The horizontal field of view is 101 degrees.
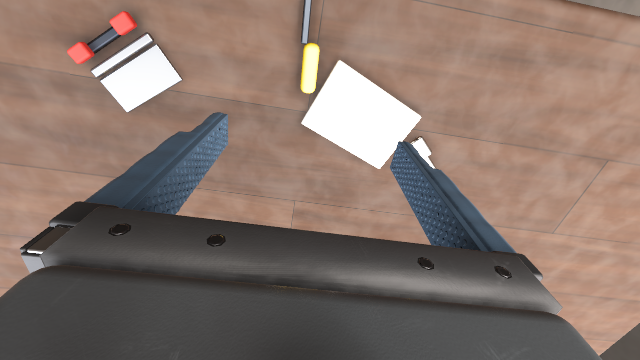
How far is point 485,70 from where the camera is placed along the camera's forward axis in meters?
0.33

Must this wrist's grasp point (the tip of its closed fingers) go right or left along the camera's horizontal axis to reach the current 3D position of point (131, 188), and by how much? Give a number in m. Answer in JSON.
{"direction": "left", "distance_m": 0.065}

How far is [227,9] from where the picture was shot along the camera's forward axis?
11.49 inches

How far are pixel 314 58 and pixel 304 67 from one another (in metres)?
0.01

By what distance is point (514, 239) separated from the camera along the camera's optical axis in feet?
1.52

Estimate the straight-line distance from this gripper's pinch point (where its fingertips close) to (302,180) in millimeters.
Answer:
196

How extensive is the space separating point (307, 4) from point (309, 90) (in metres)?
0.09

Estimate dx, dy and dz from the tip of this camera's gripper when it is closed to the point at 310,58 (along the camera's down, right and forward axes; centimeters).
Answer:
(-10.8, -0.6, 9.6)

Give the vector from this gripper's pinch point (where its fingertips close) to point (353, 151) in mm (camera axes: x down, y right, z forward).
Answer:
(-10, 51, 162)

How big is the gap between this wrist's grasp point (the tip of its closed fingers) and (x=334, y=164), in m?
0.18

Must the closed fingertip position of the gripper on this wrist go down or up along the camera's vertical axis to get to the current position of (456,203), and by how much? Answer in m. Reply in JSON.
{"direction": "down", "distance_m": 0.041}

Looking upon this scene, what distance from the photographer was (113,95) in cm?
33.0

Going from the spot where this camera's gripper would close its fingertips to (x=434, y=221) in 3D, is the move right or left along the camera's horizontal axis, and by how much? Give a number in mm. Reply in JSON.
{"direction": "right", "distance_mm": 64}

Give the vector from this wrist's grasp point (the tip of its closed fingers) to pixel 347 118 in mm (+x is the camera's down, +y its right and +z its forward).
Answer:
(-50, 41, 139)

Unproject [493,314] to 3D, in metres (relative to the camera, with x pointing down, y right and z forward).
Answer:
(0.032, 0.042, 0.064)

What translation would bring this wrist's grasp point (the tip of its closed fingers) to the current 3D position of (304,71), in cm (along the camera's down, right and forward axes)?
(-9.7, -1.3, 10.3)

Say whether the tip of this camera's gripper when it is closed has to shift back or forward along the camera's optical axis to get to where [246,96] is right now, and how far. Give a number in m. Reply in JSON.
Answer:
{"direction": "forward", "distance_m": 0.131}

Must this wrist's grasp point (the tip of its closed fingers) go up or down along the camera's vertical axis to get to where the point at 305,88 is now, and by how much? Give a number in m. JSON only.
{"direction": "up", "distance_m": 0.080}

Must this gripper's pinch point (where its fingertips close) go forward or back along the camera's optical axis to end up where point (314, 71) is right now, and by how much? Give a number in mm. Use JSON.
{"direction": "forward", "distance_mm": 104}
